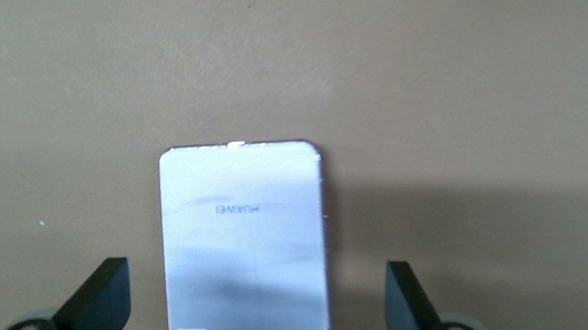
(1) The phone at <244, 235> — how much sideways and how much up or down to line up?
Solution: Left by 0.4 inches and up by 0.1 inches
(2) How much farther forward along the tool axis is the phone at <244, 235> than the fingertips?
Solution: Approx. 1.2 inches
